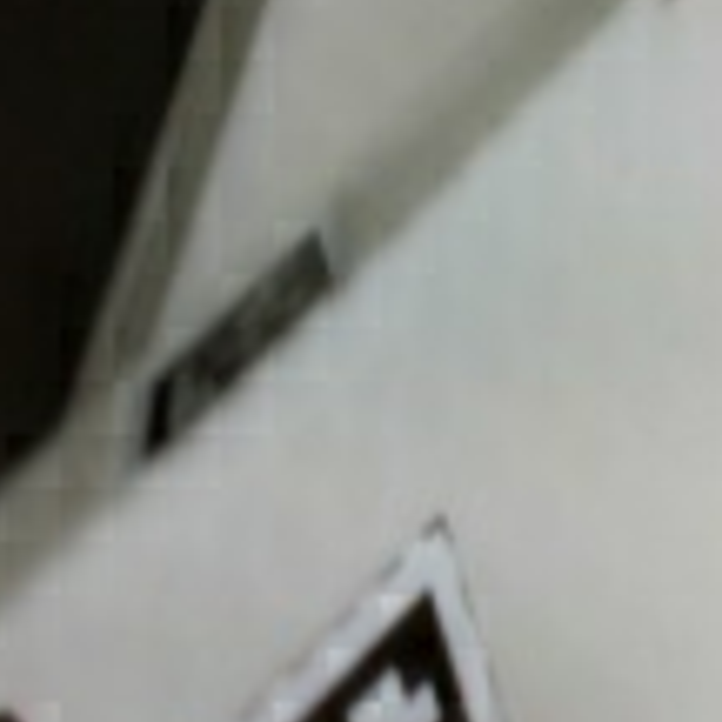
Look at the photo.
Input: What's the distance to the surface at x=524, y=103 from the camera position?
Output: roughly 96 millimeters
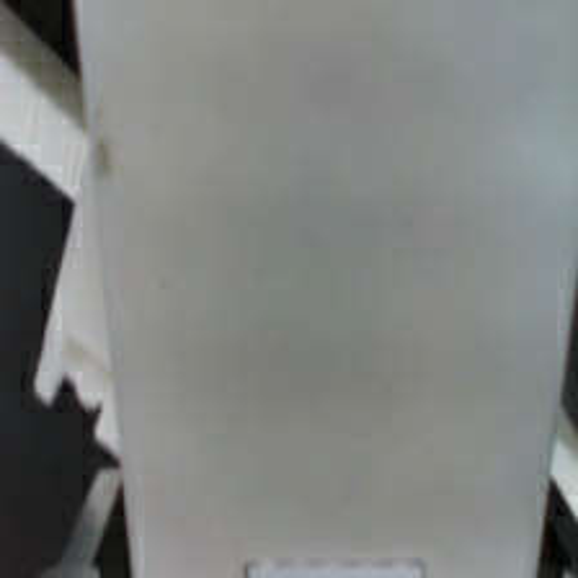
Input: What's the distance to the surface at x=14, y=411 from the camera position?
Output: roughly 249 millimeters
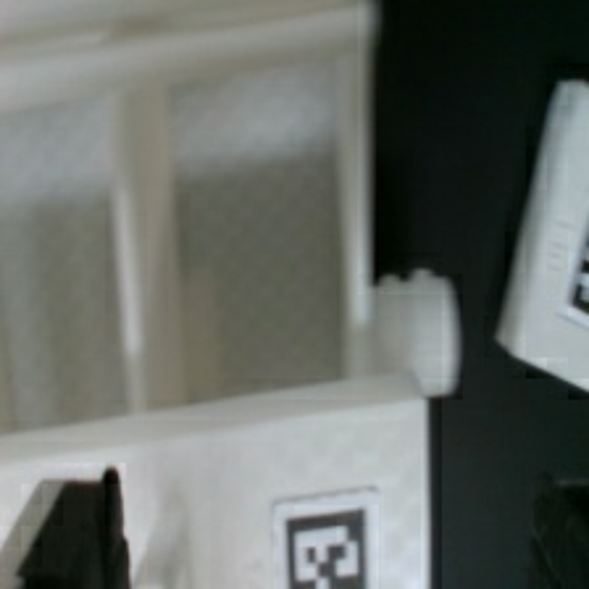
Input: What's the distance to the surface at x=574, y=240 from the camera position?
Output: roughly 147 millimeters
